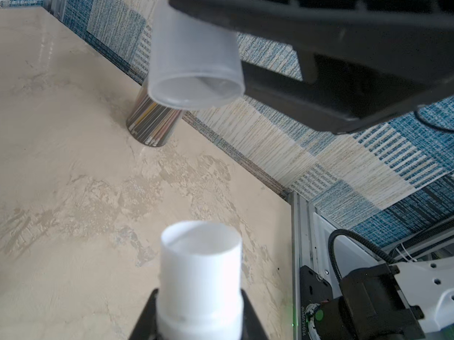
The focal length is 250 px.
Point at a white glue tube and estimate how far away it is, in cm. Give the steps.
Position in the image: (199, 299)
Edge pixels: (156, 305), (242, 305)
Size in pixels = 242 − 156 = 86 px
True size ≈ 2.3 cm
Distance = focal length × true size ÷ size in pixels = 250 × 2.3 ÷ 86 = 6.7 cm
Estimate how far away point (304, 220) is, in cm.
57.8
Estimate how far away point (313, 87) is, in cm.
10.0
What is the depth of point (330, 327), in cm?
34.6
